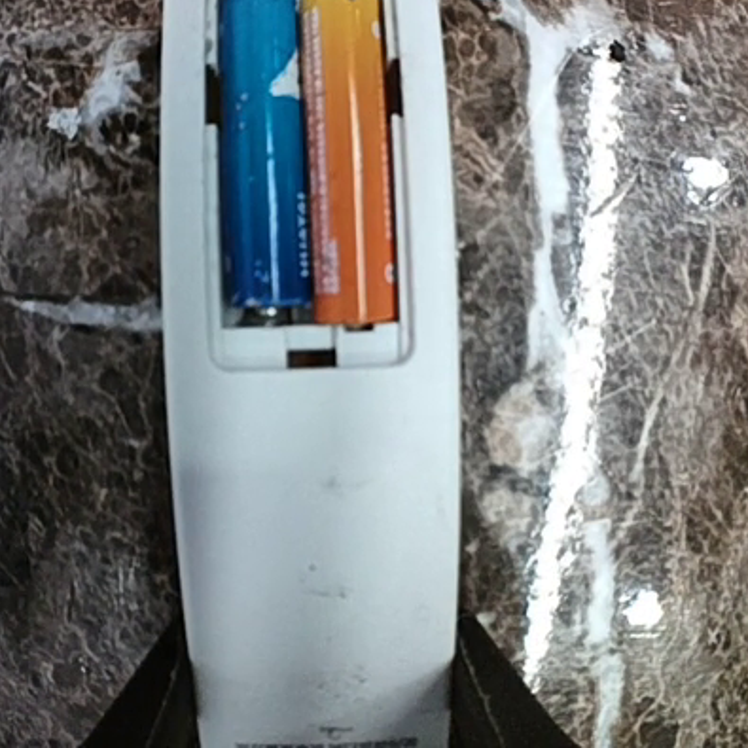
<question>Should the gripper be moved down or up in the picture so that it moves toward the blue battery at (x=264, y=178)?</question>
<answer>Up</answer>
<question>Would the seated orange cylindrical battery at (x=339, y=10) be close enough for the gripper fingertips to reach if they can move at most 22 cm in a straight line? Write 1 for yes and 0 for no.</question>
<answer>1</answer>
